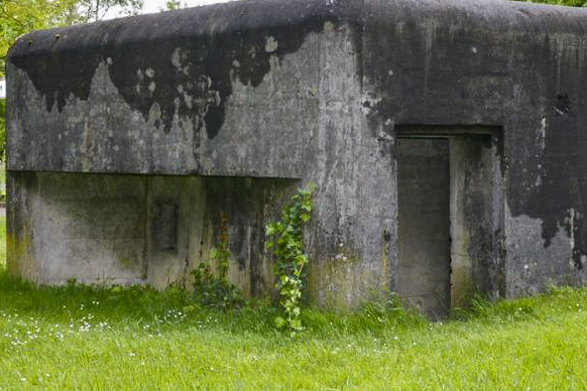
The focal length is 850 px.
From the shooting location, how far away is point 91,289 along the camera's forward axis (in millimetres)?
8071

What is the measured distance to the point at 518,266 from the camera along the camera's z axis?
689cm

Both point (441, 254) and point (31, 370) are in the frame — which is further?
point (441, 254)

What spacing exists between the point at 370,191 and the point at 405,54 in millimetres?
1082

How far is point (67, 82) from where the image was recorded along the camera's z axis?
7.98m

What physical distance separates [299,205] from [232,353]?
4.43 feet

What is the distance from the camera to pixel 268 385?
4574 mm

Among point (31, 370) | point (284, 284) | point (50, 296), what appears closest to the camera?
point (31, 370)

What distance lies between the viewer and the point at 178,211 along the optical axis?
7.97 meters

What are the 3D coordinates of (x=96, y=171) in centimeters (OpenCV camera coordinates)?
(-176, -21, 770)

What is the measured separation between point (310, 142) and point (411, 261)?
1.69m

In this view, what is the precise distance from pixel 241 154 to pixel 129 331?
1.57 meters

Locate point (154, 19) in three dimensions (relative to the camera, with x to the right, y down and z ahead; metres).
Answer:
(-1.19, -1.52, 7.40)

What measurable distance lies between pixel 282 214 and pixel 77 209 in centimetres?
297

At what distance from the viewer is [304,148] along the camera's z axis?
20.8 ft

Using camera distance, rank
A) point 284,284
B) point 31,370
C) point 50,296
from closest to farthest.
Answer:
point 31,370, point 284,284, point 50,296

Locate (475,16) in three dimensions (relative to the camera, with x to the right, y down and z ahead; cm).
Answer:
(145, -142, 671)

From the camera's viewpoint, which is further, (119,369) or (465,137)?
(465,137)

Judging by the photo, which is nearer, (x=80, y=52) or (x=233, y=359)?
(x=233, y=359)

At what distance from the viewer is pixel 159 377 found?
480 cm

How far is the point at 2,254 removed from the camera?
37.0 ft

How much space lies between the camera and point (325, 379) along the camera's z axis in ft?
15.5

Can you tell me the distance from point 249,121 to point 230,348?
6.20 feet
